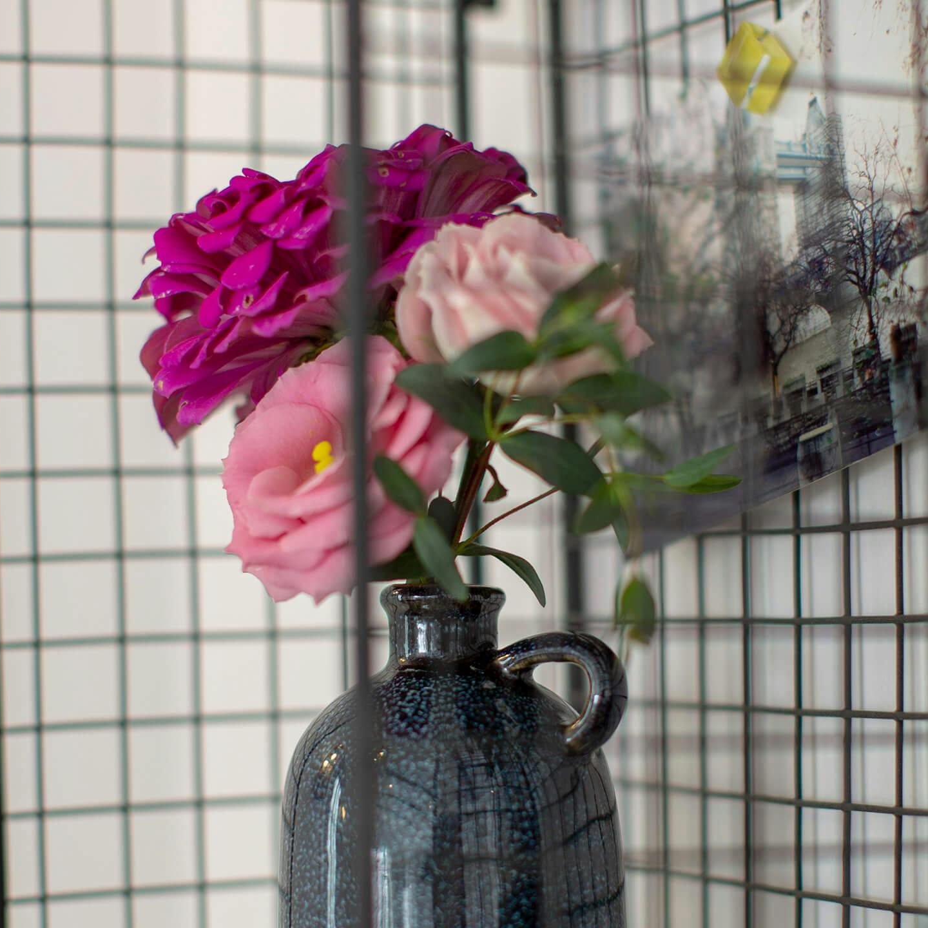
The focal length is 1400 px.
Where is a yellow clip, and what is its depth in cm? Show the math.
Pixel: (754, 68)
Opposite edges: (753, 111), (754, 24)
Span in the image = sqrt((754 - 753)^2 + (111 - 24)^2) = 87 px
Actual span: about 2.9 cm
Distance = focal length * actual span / span in the image = 1400 * 2.9 / 87 = 46.7 cm
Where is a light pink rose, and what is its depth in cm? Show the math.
Pixel: (322, 494)
Opposite edges: (260, 578), (401, 356)
Span in the image = sqrt((401 - 260)^2 + (578 - 356)^2) = 263 px
Actual span: about 6.5 cm
Distance = focal length * actual span / span in the image = 1400 * 6.5 / 263 = 34.6 cm
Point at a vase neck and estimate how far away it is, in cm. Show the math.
Pixel: (441, 622)
Opposite edges: (389, 621), (497, 622)
Span in the image = sqrt((497 - 389)^2 + (622 - 621)^2) = 108 px
Actual span: about 3.0 cm
Distance = focal length * actual span / span in the image = 1400 * 3.0 / 108 = 38.9 cm
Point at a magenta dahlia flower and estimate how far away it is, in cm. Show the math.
Pixel: (294, 263)
Opposite edges: (142, 359), (501, 151)
Span in the image = sqrt((501 - 142)^2 + (359 - 151)^2) = 415 px
Actual span: about 11.3 cm
Distance = focal length * actual span / span in the image = 1400 * 11.3 / 415 = 38.1 cm
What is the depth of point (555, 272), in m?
0.340
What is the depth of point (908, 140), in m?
0.408
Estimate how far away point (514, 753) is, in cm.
36.7
